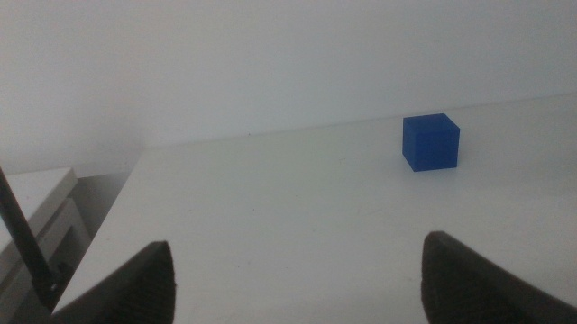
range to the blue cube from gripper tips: 39.4 cm.
